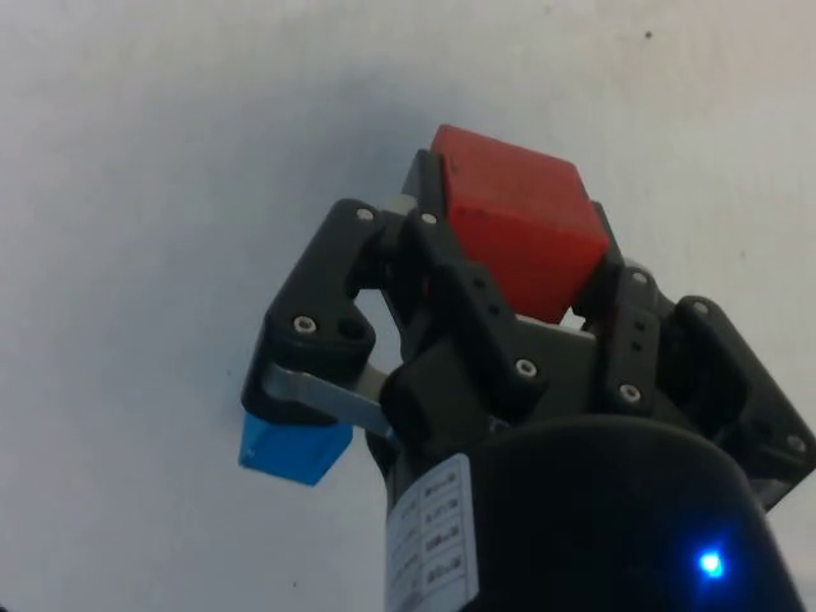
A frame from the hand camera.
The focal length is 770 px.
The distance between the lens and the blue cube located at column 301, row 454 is 44.4 cm.
